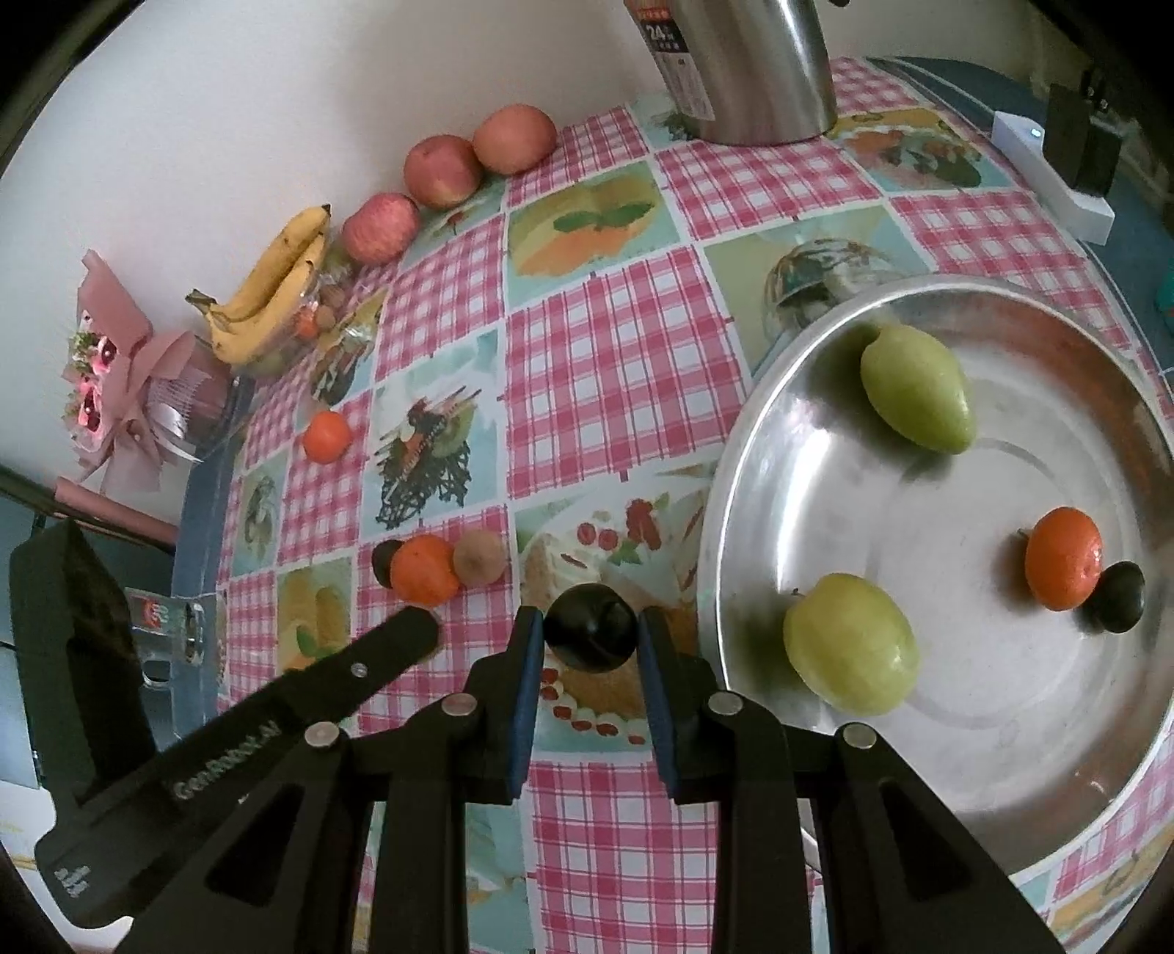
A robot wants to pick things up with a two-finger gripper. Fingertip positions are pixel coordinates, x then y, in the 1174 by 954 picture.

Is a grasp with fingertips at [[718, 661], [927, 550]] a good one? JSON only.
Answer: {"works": false, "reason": "blocked"}

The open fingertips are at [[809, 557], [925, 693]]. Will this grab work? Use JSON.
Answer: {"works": true}

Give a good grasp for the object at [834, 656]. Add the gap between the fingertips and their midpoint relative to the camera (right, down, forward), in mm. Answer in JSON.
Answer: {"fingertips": [[823, 726], [865, 560]], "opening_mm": 58, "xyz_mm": [88, 46, 127]}

